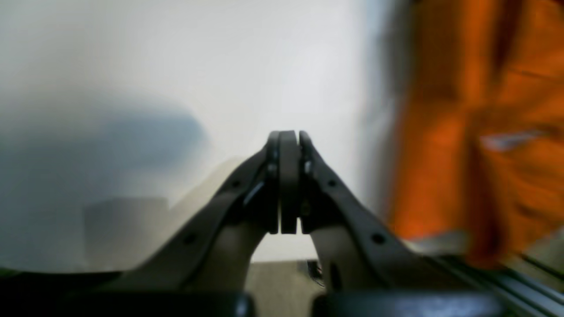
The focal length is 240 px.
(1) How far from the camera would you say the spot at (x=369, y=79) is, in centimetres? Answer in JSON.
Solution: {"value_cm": 16.1}
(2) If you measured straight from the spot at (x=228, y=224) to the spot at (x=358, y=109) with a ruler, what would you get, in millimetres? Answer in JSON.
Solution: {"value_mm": 125}
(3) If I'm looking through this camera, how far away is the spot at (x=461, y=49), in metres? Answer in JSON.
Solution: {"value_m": 0.147}
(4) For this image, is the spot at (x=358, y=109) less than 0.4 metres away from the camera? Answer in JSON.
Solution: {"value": true}
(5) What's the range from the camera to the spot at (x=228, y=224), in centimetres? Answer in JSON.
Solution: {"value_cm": 7.1}
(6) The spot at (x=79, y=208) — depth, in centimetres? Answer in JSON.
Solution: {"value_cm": 15.0}
